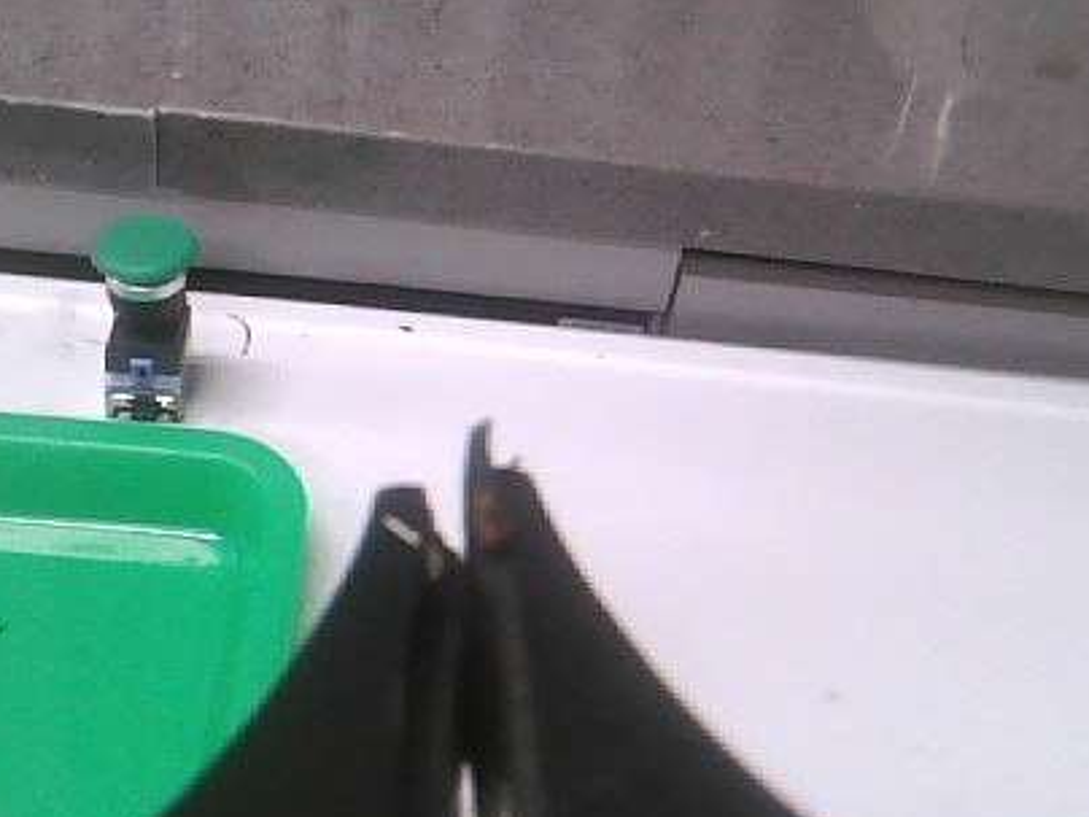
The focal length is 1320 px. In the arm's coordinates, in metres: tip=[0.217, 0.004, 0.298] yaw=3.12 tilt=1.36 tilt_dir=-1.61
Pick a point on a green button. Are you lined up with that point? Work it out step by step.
Green button: at (138, 249)
Spot straight below the gripper: below the picture
Error right in the picture ≈ -0.103 m
Error up in the picture ≈ 0.322 m
Picture right, in the arm's axes = (cos(yaw), sin(yaw)) = (cos(3.12), sin(3.12)) = (-1.000, 0.022)
Picture up, in the arm's axes = (-sin(yaw), cos(yaw)) = (-0.022, -1.000)
Move = error right × picture right + error up × picture up = -0.103 × (-1.000, 0.022) + 0.322 × (-0.022, -1.000) = (0.096, -0.324) m
Target = tip + move = (0.217, 0.004) + (0.096, -0.324) = (0.313, -0.320) m
Distance to move = √(0.096² + (-0.324)²) = 0.338 m
Lined up (within 0.02 m)? 0.338 ≥ 0.02, so no
